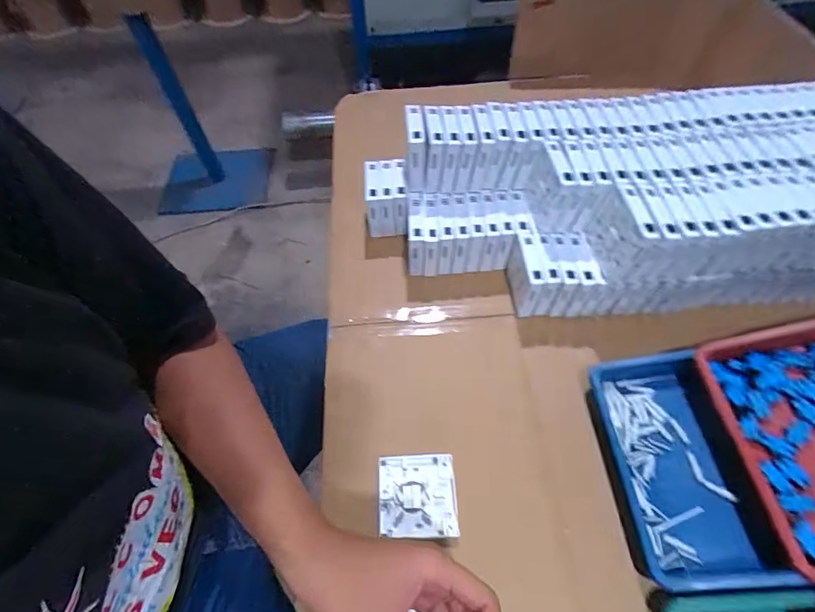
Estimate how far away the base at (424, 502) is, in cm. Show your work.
Endpoints: (420, 454), (420, 539)
Real size ≈ 9.9 cm
Apparent size = 539 − 454 = 85 px
Focal length ≈ 420 px
Depth = focal length × real size ÷ apparent size = 420 × 9.9 ÷ 85 = 48.9 cm
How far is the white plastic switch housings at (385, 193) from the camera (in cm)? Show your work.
Endpoints: (383, 160), (387, 236)
Real size ≈ 12.5 cm
Apparent size = √((387 − 383)² + (236 − 160)²) = 76 px
Depth = focal length × real size ÷ apparent size = 420 × 12.5 ÷ 76 = 69.1 cm
